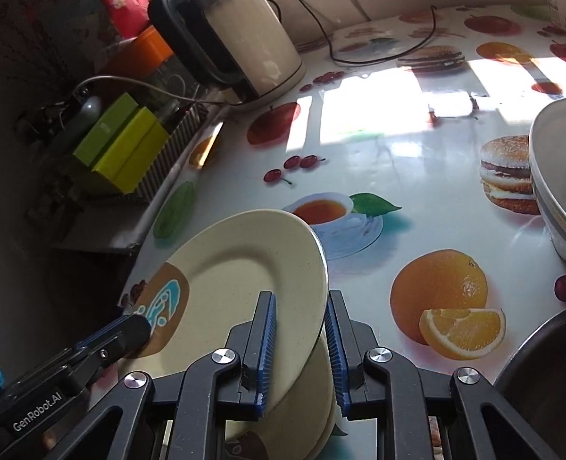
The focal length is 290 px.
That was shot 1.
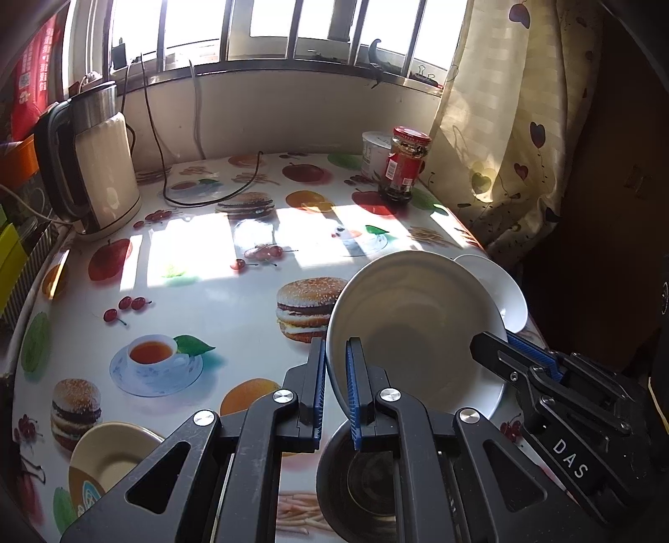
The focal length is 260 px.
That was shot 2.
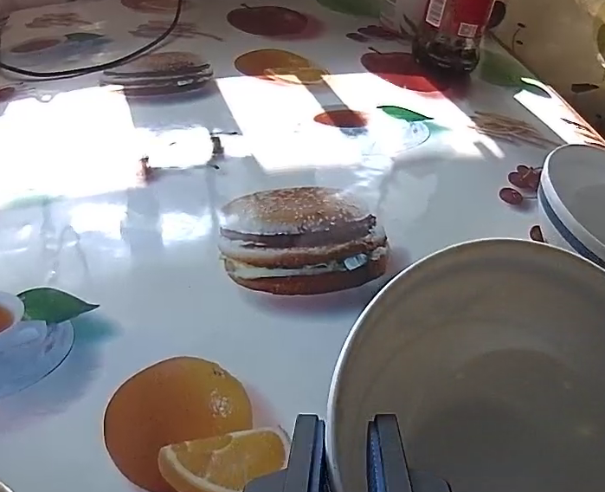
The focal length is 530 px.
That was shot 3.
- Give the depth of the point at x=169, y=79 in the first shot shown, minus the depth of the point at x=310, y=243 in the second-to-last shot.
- 18.0 centimeters
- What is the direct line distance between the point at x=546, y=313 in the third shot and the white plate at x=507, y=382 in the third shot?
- approximately 2.5 centimeters
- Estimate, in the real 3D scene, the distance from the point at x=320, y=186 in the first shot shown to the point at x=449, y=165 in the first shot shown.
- approximately 11.8 centimeters
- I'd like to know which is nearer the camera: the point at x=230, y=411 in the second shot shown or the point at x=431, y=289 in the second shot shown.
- the point at x=431, y=289 in the second shot shown
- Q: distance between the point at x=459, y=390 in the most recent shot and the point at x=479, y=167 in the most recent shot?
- approximately 25.4 centimeters
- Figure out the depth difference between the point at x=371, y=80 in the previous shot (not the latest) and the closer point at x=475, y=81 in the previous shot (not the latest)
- approximately 8.5 centimeters
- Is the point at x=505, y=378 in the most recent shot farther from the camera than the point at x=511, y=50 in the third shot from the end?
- no
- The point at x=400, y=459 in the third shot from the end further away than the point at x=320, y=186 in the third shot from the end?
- no
